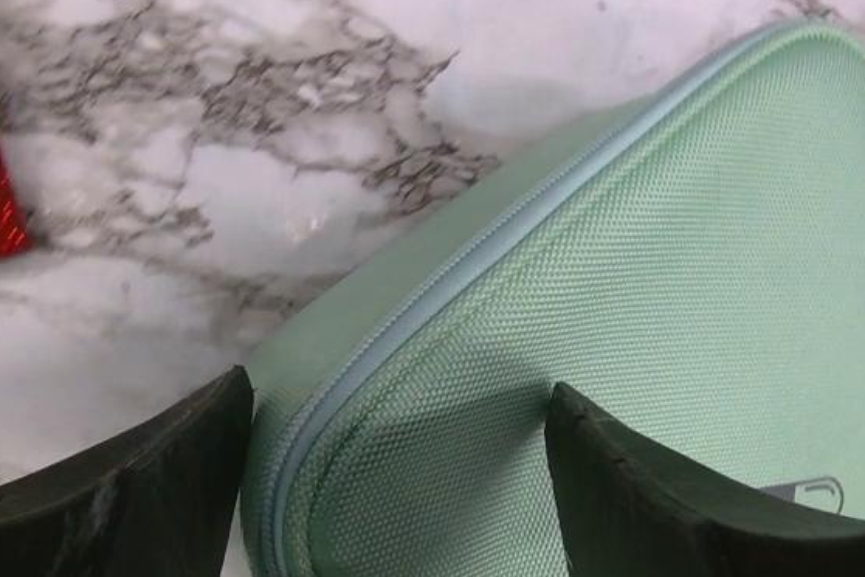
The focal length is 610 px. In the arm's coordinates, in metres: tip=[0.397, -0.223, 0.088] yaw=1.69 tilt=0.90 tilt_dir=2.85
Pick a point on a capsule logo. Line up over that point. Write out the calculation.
Capsule logo: pixel (820, 492)
Spot straight below the gripper: (401, 397)
Offset right in the picture ≈ 0.135 m
Offset up in the picture ≈ -0.039 m
Picture right, in the arm's axes = (cos(yaw), sin(yaw)) = (cos(1.69), sin(1.69)) = (-0.119, 0.993)
Picture up, in the arm's axes = (-sin(yaw), cos(yaw)) = (-0.993, -0.119)
Move = offset right × picture right + offset up × picture up = 0.135 × (-0.119, 0.993) + (-0.039) × (-0.993, -0.119) = (0.023, 0.139) m
Goal = tip + move = (0.397, -0.223) + (0.023, 0.139) = (0.420, -0.084) m
Distance to move = √(0.023² + 0.139²) = 0.141 m
Lined up to begin with (within 0.02 m)? 0.141 ≥ 0.02, so no
